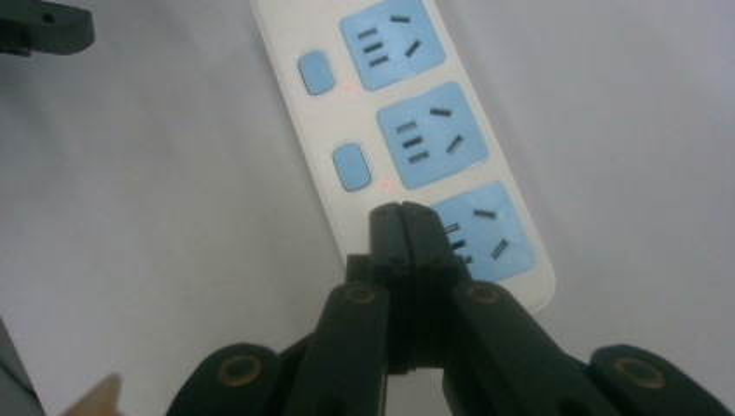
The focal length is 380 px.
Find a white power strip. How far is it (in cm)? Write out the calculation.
Pixel: (399, 143)
Edges: (317, 188), (484, 116)
Span in pixels = sqrt((484 - 317)^2 + (188 - 116)^2) = 182 px
Physical span ≈ 6.9 cm
Depth = focal length * physical span / span in pixels = 380 * 6.9 / 182 = 14.4 cm
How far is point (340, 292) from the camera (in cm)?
7.3
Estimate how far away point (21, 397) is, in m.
0.180
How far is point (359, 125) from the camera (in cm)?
14.6
